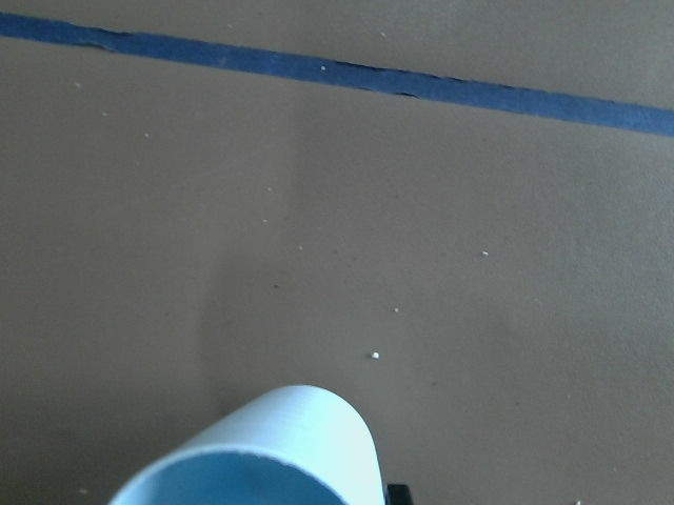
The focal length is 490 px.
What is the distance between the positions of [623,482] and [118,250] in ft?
0.752

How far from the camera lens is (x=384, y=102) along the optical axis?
19.7cm

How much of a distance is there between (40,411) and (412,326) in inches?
6.49

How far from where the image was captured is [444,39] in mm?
195

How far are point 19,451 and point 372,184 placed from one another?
0.193 metres

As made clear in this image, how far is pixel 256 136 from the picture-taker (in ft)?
0.660

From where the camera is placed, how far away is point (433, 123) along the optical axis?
0.196 metres

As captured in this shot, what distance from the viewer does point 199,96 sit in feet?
0.663

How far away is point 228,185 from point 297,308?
0.059 metres

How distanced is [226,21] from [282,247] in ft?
0.315

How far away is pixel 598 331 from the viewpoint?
7.67 inches

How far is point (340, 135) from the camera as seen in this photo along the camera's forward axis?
0.199 metres

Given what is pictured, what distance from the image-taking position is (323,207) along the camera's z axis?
0.200 meters

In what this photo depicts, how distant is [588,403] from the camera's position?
19.6 centimetres

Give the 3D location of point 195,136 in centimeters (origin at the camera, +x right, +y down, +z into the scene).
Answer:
(-5.9, -4.8, 20.3)

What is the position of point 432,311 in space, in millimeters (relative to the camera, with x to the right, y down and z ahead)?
(38, 25, 199)

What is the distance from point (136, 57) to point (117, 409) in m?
0.150

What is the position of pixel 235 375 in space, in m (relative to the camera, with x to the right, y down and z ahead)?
(-0.043, 0.052, 0.205)
